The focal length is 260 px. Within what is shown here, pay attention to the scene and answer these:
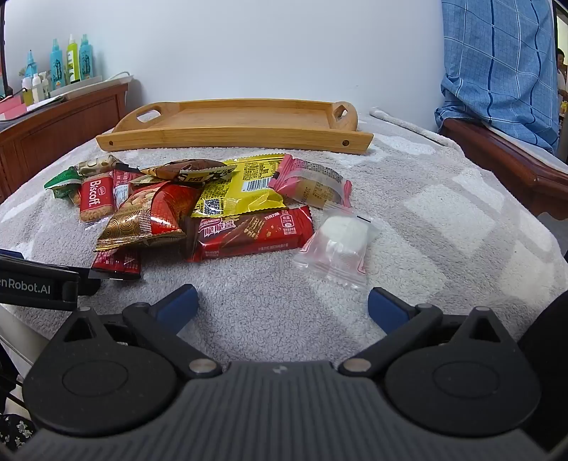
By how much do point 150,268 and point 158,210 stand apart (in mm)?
43

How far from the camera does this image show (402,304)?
0.329ft

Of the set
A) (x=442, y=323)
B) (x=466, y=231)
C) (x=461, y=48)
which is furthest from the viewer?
(x=461, y=48)

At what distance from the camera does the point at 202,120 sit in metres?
0.402

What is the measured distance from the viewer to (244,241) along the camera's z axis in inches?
6.57

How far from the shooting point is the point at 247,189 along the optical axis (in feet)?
0.661

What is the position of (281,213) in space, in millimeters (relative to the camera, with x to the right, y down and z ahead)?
(0, -8, 182)

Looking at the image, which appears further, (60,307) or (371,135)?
(371,135)

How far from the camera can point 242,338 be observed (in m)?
0.131

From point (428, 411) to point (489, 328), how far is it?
4.6 centimetres

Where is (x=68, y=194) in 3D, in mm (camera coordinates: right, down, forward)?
(-235, -34, 221)

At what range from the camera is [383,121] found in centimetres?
54.9

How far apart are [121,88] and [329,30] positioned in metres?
0.614

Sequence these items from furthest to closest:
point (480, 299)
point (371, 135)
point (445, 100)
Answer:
point (445, 100), point (371, 135), point (480, 299)

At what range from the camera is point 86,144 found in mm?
423

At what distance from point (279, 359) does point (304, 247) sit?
0.071 metres

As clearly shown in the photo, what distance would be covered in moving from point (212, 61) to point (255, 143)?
1.773 feet

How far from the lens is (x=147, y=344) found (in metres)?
0.065

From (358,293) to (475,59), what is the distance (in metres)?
0.747

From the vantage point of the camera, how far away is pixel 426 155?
1.091 feet

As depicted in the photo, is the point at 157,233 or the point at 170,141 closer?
the point at 157,233

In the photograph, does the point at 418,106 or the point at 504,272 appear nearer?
the point at 504,272

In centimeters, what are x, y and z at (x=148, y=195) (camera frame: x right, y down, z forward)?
(-8.7, -1.9, 15.8)
